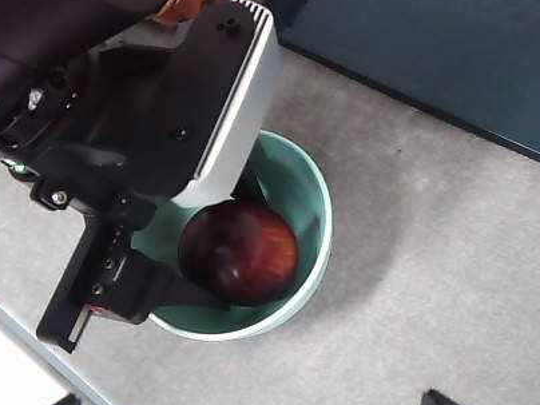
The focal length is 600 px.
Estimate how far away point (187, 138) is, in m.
0.205
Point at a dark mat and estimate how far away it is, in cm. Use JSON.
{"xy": [481, 43], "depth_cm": 35.7}
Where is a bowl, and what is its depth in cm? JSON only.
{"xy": [309, 201], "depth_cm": 33.4}
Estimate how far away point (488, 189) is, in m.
0.335
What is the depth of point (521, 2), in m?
0.357
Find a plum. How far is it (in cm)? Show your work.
Location: (242, 251)
Edges: (178, 252), (298, 252)
Span in pixels = 298 - 178 = 120 px
Real span ≈ 6.6 cm
Depth = focal length × real span / span in pixels = 600 × 6.6 / 120 = 33.0 cm
